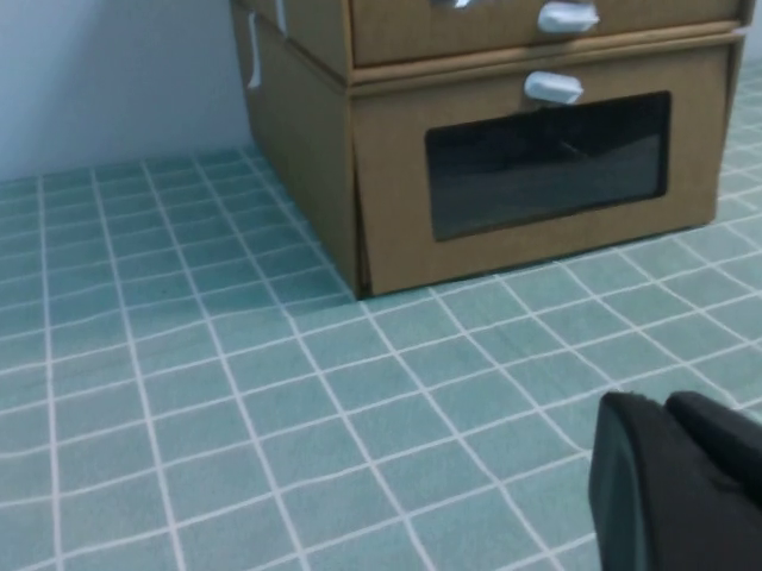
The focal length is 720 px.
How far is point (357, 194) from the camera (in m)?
0.411
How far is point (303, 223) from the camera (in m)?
0.525
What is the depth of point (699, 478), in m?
0.088
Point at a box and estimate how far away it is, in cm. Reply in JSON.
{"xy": [432, 177], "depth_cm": 42.2}
